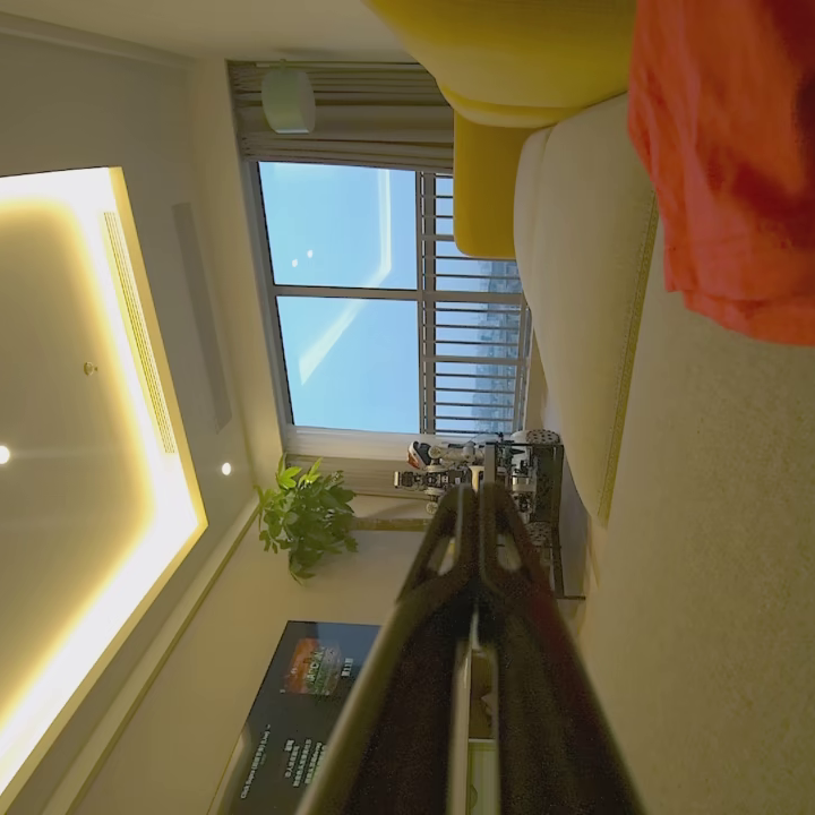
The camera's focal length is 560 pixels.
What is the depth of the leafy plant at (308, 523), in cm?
385.3
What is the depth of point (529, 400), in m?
4.31
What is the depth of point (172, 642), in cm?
322.7
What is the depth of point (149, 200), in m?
3.01
